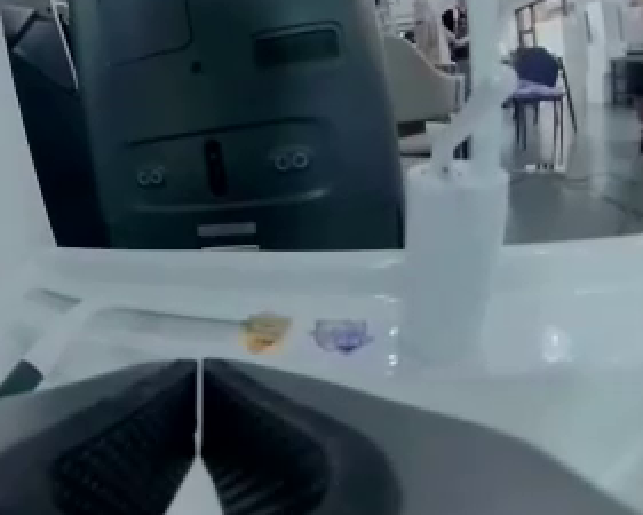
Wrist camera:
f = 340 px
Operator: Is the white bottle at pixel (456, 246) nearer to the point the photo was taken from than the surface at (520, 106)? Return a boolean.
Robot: true
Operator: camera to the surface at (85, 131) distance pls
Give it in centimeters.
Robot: 48.7 centimeters
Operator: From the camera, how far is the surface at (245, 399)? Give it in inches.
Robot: 3.5 inches
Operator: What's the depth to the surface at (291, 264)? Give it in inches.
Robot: 11.6 inches
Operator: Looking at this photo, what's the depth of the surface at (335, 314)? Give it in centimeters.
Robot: 27.1 centimeters
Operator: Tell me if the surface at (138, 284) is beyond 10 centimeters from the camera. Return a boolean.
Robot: true
